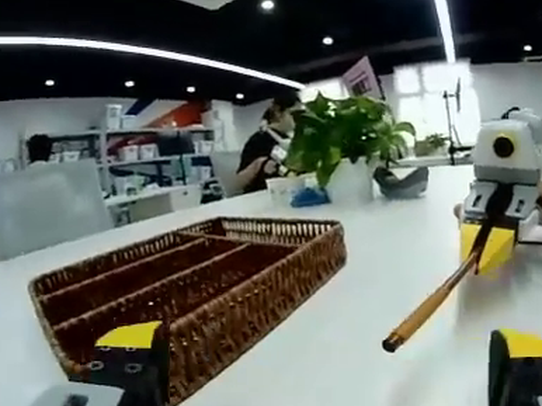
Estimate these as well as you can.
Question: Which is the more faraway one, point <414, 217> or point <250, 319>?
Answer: Point <414, 217>

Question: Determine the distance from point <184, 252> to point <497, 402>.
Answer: About 11.1 in

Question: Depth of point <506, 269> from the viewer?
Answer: About 10.1 in

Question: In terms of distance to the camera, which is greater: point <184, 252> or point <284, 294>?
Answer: Point <184, 252>

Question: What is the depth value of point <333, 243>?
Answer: About 10.3 in

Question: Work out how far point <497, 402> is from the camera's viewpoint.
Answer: About 2.2 in

